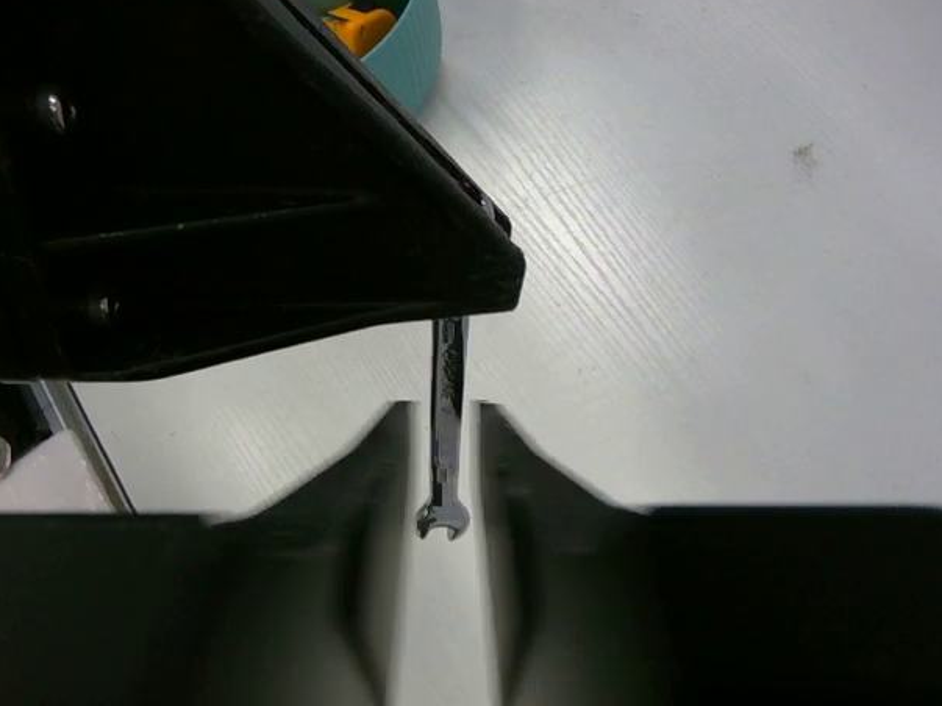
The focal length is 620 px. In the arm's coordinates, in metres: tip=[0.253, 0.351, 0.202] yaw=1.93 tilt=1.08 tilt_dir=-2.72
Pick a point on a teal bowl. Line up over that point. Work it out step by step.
Teal bowl: at (410, 35)
Spot straight below the gripper: (443, 414)
Offset right in the picture ≈ -0.031 m
Offset up in the picture ≈ 0.197 m
Picture right, in the arm's axes = (cos(yaw), sin(yaw)) = (cos(1.93), sin(1.93)) = (-0.352, 0.936)
Picture up, in the arm's axes = (-sin(yaw), cos(yaw)) = (-0.936, -0.352)
Move = offset right × picture right + offset up × picture up = -0.031 × (-0.352, 0.936) + 0.197 × (-0.936, -0.352) = (-0.173, -0.098) m
New position = tip + move = (0.253, 0.351) + (-0.173, -0.098) = (0.080, 0.253) m
Distance to move = √((-0.173)² + (-0.098)²) = 0.199 m
Lined up to begin with (within 0.02 m)? 0.199 ≥ 0.02, so no
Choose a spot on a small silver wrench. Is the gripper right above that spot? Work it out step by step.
Small silver wrench: at (447, 378)
Spot straight below the gripper: (443, 414)
Offset right in the picture ≈ 0.003 m
Offset up in the picture ≈ 0.007 m
Picture right, in the arm's axes = (cos(yaw), sin(yaw)) = (cos(1.93), sin(1.93)) = (-0.352, 0.936)
Picture up, in the arm's axes = (-sin(yaw), cos(yaw)) = (-0.936, -0.352)
Move = offset right × picture right + offset up × picture up = 0.003 × (-0.352, 0.936) + 0.007 × (-0.936, -0.352) = (-0.008, 0.000) m
New position = tip + move = (0.253, 0.351) + (-0.008, 0.000) = (0.245, 0.351) m
Distance to move = √((-0.008)² + 0.000²) = 0.008 m
Lined up (within 0.02 m)? 0.008 < 0.02, so yes
